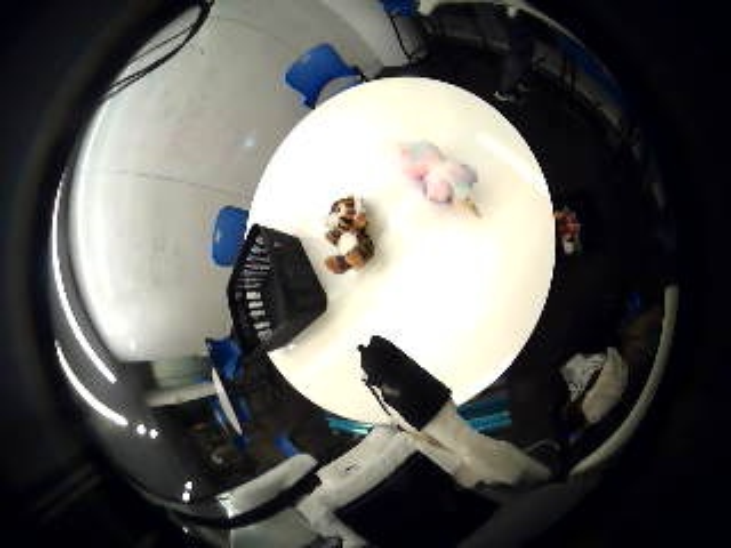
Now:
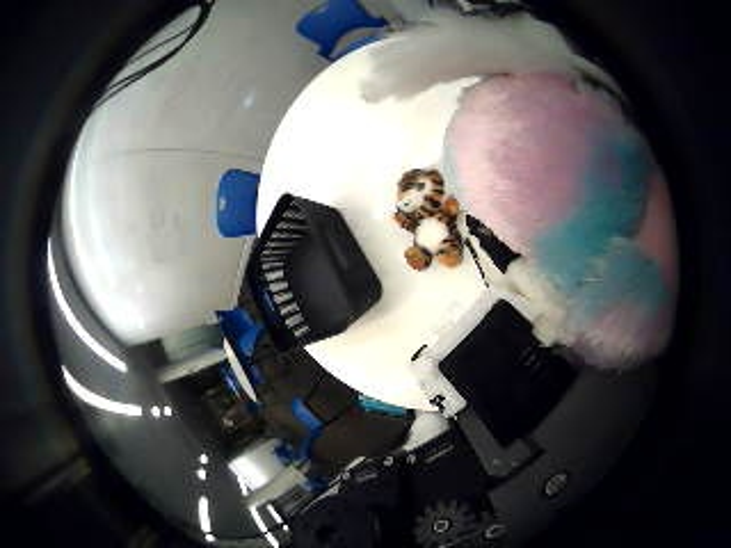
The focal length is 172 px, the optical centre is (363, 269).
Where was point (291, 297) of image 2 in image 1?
[263, 313]
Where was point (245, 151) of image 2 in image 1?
[242, 191]
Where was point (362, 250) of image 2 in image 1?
[313, 267]
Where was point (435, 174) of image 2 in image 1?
[350, 199]
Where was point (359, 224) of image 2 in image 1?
[312, 247]
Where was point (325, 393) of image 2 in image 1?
[310, 431]
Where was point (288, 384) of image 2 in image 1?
[276, 422]
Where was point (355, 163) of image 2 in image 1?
[311, 200]
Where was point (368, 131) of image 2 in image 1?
[321, 175]
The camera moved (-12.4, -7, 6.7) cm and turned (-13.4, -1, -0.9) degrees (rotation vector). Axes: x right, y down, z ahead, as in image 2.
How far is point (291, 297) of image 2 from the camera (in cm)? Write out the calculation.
Same point in image 1: (263, 313)
Lens distortion: too large to triangulate
Depth ≈ 55.8 cm
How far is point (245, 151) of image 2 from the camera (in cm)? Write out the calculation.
Same point in image 1: (242, 191)
Lens distortion: too large to triangulate
Depth ≈ 125.5 cm
